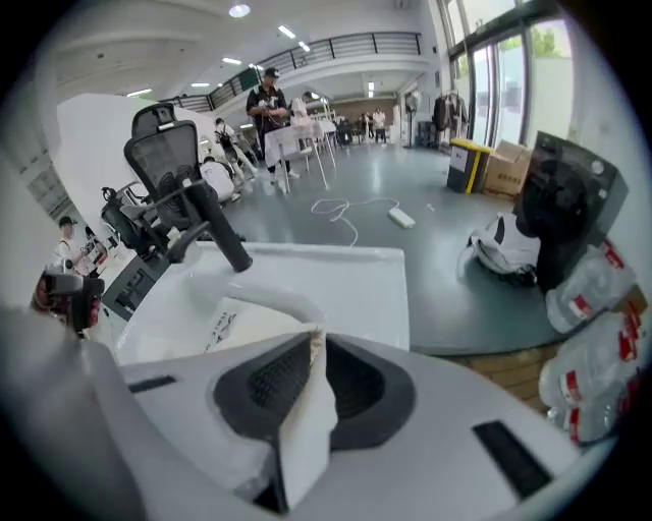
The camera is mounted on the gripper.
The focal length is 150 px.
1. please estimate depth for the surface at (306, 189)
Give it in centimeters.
~185.8 centimeters
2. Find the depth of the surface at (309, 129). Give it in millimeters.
~1234 millimeters
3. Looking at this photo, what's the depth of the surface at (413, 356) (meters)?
~0.068 meters
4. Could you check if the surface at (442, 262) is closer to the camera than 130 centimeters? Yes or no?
yes
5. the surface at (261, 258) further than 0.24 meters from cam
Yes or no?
yes
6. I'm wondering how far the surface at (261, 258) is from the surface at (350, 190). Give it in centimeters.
~157.5 centimeters
